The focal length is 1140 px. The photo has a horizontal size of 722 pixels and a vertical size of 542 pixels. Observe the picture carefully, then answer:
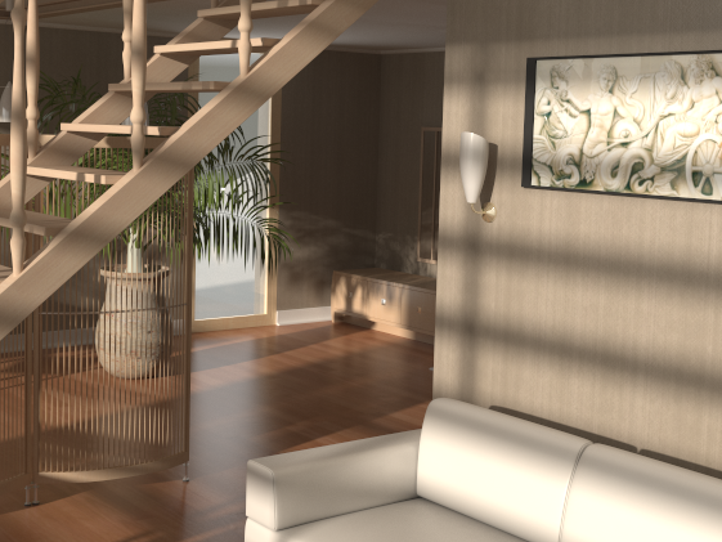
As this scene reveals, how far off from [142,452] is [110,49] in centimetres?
379

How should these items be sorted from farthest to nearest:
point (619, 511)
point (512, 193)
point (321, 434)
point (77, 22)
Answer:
1. point (77, 22)
2. point (321, 434)
3. point (512, 193)
4. point (619, 511)

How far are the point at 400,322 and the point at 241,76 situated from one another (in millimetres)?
5365

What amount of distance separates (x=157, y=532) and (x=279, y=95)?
17.8 ft

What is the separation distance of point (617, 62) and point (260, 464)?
72.6 inches

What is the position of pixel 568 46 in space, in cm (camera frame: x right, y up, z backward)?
(75, 82, -413)

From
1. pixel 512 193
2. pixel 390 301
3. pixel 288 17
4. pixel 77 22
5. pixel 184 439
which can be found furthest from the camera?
pixel 390 301

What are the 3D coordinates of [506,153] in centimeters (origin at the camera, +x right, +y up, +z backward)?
(56, 45, -441)

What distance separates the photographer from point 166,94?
811cm

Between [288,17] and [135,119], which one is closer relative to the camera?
[135,119]

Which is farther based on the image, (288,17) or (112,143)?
(288,17)

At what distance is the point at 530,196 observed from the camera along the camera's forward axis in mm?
4322

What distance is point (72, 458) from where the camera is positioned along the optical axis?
581cm

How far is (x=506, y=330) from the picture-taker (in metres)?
4.46

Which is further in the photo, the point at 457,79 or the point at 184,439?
the point at 184,439

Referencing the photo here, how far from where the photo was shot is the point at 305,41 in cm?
422

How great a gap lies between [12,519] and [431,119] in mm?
5743

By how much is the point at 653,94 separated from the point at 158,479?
304 cm

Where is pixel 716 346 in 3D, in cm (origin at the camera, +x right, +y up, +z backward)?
(115, -25, -372)

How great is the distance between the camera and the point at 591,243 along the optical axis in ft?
13.5

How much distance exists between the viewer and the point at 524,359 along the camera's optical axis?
4.40 metres

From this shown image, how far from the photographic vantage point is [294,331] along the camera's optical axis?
9.55 m

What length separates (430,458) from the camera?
162 inches
